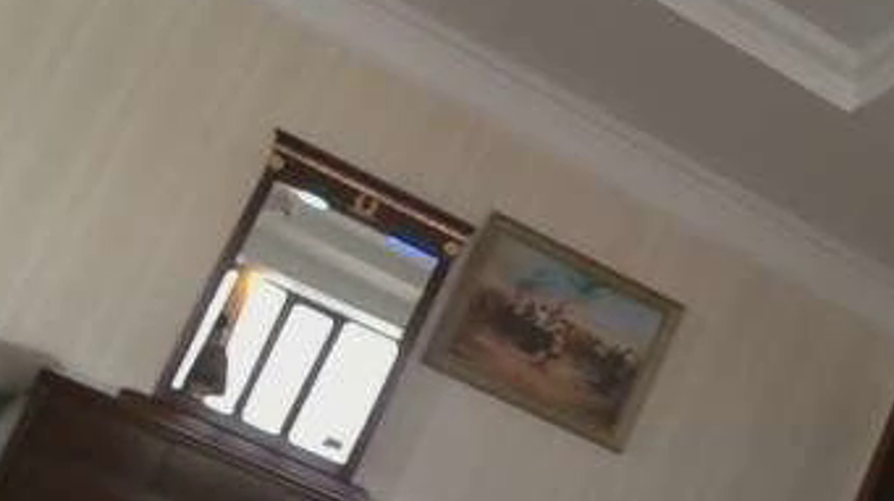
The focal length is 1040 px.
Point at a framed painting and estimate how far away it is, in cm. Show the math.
Pixel: (551, 331)
Edge pixels: (453, 285), (654, 376)
Size in pixels = sqrt((654 - 453)^2 + (376 - 285)^2) = 221 px
Real size ≈ 81.2 cm
Depth = focal length * real size / size in pixels = 1040 * 81.2 / 221 = 382.1 cm
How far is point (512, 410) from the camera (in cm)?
374.2
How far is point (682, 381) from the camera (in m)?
3.92
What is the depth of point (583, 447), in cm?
380.8
